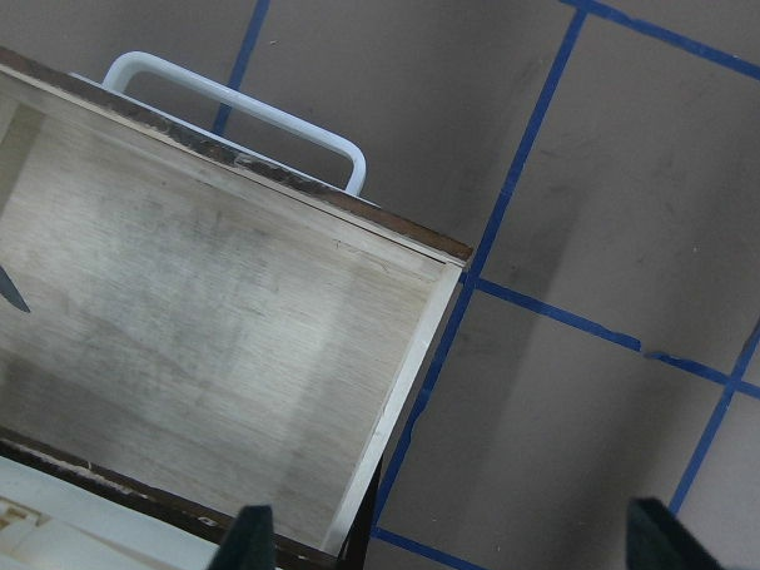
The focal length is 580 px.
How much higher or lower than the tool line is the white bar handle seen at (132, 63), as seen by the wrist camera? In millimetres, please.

Up 180 millimeters.

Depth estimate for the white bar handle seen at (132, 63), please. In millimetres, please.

Approximately 345 millimeters.

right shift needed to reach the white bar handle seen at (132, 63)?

No.

